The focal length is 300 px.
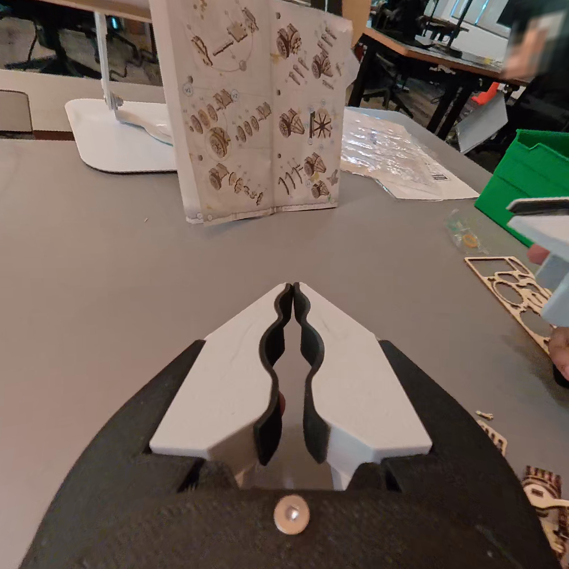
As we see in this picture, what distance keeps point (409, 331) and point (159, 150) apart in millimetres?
325

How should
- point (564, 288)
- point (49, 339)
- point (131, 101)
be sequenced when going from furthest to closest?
point (131, 101), point (49, 339), point (564, 288)

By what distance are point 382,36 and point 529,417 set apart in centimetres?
234.6

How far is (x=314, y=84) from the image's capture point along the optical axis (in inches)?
11.79

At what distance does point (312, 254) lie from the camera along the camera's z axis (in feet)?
0.953

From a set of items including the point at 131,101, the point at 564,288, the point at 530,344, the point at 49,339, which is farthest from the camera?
the point at 131,101

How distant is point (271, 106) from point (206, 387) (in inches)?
10.89

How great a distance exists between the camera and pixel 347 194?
39.0 cm

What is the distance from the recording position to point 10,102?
14.11 inches

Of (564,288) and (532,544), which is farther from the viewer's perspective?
(564,288)

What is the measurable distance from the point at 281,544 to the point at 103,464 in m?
0.040

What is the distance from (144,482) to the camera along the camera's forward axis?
0.056 meters

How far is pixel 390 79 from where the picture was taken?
133.95 inches

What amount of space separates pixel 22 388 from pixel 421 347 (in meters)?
0.262

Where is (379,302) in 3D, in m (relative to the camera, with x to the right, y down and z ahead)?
(0.086, 0.017, 0.263)

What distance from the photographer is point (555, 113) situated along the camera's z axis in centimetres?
244.4

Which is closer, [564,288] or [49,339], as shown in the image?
[564,288]

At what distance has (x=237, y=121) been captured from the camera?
266 mm

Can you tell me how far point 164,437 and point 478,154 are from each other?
3872 millimetres

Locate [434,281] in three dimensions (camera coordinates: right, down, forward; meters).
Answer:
(0.156, -0.002, 0.302)

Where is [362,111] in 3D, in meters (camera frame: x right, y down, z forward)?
(0.166, -0.356, 0.653)

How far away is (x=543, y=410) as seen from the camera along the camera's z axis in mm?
215
